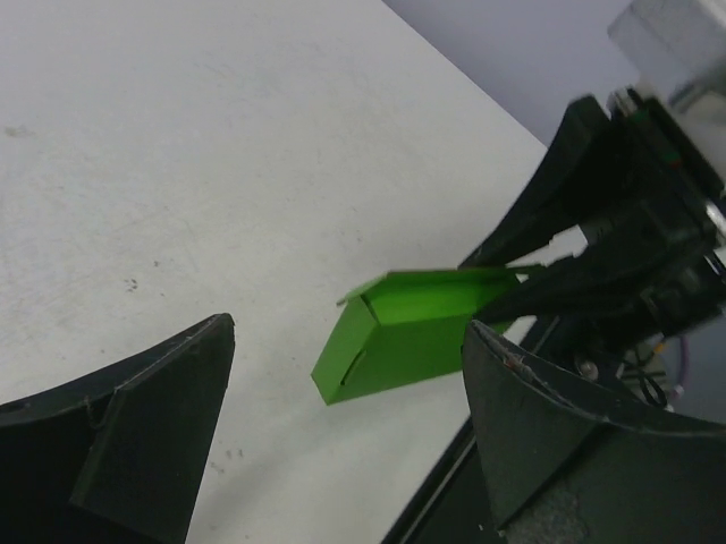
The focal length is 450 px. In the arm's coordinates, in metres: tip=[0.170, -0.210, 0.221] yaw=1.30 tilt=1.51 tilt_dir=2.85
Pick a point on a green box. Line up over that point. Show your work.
Green box: pixel (397, 337)
Where the gripper would land: (239, 462)
Offset right in the image ≈ 0.051 m
Offset up in the image ≈ 0.038 m
Image right, in the arm's axes = (cos(yaw), sin(yaw)) = (cos(1.30), sin(1.30)) = (0.267, 0.964)
Image up, in the arm's axes = (-sin(yaw), cos(yaw)) = (-0.964, 0.267)
Move = offset right × image right + offset up × image up = 0.051 × (0.267, 0.964) + 0.038 × (-0.964, 0.267) = (-0.023, 0.059) m
Goal = tip + move = (0.170, -0.210) + (-0.023, 0.059) = (0.147, -0.151) m
Distance to move = √((-0.023)² + 0.059²) = 0.063 m
Lined up before the move (within 0.02 m)? 0.063 ≥ 0.02, so no
